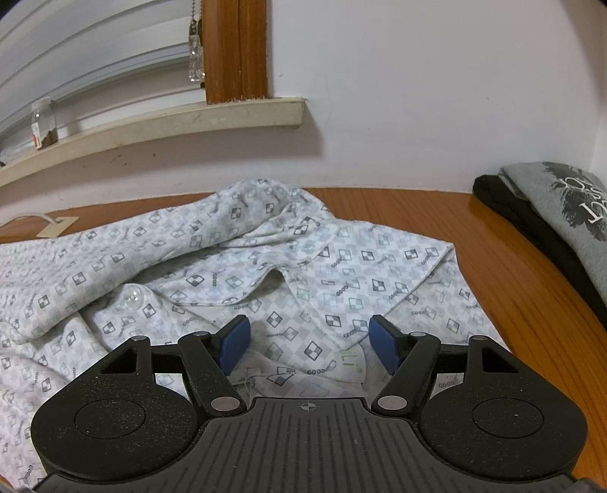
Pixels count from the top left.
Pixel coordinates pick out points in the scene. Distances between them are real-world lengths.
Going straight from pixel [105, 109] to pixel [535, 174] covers 66.8 cm.
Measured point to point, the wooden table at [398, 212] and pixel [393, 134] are 10.3 cm apart.
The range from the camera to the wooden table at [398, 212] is 30.2 cm.
